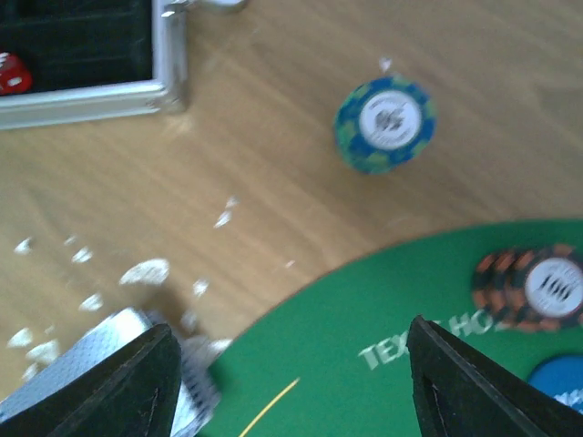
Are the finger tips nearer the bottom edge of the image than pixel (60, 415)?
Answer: No.
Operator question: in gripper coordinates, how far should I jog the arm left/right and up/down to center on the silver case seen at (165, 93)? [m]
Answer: 0.064 m left, then 0.050 m up.
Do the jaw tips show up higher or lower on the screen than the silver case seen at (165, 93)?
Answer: Lower.
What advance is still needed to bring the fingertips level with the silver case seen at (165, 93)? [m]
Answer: 0.115 m.
